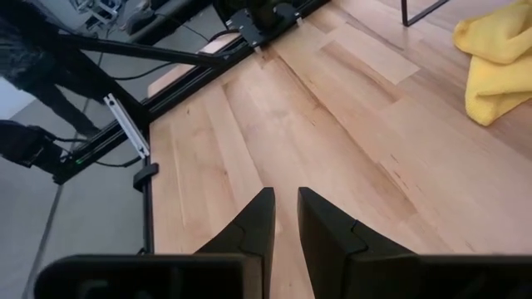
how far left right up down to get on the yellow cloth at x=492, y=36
right 247 mm and up 70 mm
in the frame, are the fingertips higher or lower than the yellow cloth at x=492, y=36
lower
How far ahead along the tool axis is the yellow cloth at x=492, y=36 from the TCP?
~238 mm
